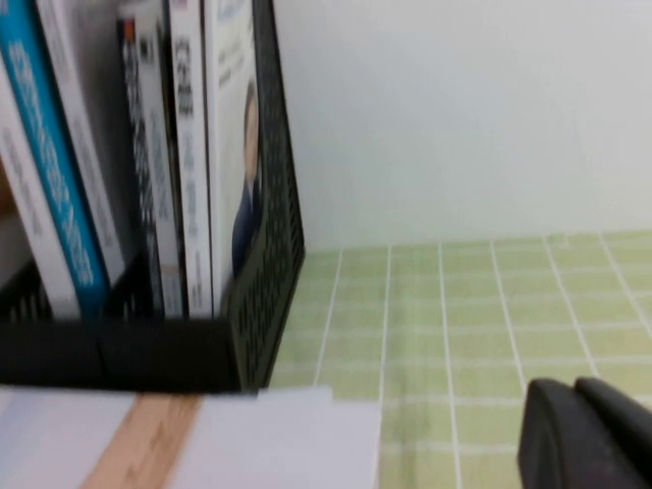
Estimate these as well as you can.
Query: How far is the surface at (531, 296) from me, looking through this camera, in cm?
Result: 51.0 centimetres.
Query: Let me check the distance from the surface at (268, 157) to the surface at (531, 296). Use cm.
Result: 24.4 centimetres.
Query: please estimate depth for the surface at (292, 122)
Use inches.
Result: 22.6 inches.
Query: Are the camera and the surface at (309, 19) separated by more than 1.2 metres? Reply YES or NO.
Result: NO.
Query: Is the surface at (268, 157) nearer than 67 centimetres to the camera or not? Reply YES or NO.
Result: YES.
